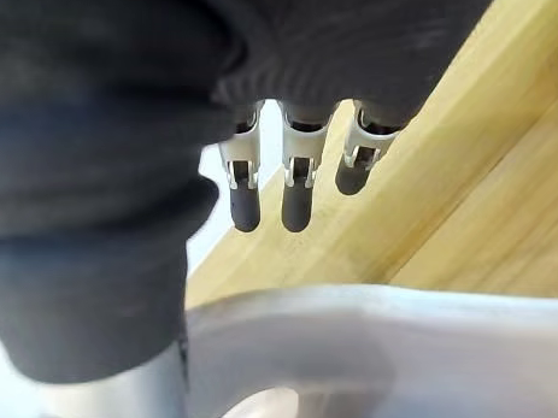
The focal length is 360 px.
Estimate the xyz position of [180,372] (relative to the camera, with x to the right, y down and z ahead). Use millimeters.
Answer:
(-19, 31, 66)

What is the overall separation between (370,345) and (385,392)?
0.016 meters

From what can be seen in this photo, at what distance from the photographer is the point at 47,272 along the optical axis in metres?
0.046

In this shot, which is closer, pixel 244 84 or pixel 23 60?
pixel 23 60

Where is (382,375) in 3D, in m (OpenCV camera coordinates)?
(0.034, 0.055, 0.116)

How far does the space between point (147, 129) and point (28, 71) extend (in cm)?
1.3

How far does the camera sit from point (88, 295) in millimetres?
50

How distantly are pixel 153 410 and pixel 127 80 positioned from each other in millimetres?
53

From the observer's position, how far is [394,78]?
7.3cm

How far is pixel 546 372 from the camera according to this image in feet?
0.327

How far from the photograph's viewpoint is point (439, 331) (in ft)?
0.364

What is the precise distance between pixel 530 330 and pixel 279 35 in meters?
0.106

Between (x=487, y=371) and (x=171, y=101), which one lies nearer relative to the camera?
(x=171, y=101)

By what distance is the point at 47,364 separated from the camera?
0.167 feet

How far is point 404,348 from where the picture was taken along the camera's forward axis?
0.114 metres

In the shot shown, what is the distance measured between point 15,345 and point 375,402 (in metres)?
0.105

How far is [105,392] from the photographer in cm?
5.5

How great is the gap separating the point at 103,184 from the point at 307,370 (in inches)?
3.75

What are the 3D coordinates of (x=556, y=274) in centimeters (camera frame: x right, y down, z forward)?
(8.5, 2.0, 11.2)

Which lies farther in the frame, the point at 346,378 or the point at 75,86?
the point at 346,378

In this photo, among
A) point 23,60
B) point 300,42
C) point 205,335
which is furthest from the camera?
point 205,335

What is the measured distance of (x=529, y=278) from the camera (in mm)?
117

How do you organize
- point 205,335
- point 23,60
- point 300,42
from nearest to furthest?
point 23,60
point 300,42
point 205,335
